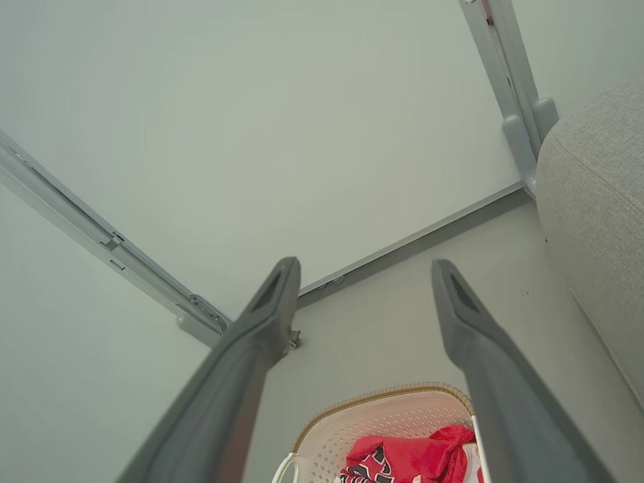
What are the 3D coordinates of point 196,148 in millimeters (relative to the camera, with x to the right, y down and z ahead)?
(-281, -210, 771)

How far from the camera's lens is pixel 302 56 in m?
0.641

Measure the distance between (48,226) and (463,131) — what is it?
3.022 ft

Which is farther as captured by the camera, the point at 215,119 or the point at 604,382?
the point at 215,119

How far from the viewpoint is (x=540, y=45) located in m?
0.573

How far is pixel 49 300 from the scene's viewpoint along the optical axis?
27.20 inches

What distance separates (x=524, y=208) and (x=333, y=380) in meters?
0.612

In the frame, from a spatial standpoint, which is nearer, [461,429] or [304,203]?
[461,429]

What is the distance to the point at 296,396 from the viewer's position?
0.797m

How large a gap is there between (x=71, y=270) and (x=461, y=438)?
2.702 ft

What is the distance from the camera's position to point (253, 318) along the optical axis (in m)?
0.086

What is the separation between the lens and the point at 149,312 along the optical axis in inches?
33.65

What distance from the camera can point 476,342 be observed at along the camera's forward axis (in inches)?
2.90

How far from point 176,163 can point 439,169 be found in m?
0.611

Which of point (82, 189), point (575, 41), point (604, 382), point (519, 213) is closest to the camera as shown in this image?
point (604, 382)

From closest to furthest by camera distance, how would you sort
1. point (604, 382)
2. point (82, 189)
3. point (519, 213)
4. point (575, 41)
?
point (604, 382), point (575, 41), point (519, 213), point (82, 189)

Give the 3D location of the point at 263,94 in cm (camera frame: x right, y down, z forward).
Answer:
(-12.0, -30.3, 68.9)

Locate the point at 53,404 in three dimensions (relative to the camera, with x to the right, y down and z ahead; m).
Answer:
(-0.485, 0.296, 0.619)

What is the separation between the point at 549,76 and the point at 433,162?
277 millimetres

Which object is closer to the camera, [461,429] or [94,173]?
[461,429]

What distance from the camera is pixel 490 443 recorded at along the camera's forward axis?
63mm

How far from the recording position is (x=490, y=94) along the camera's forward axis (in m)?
0.634

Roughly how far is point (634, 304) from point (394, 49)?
0.576 meters
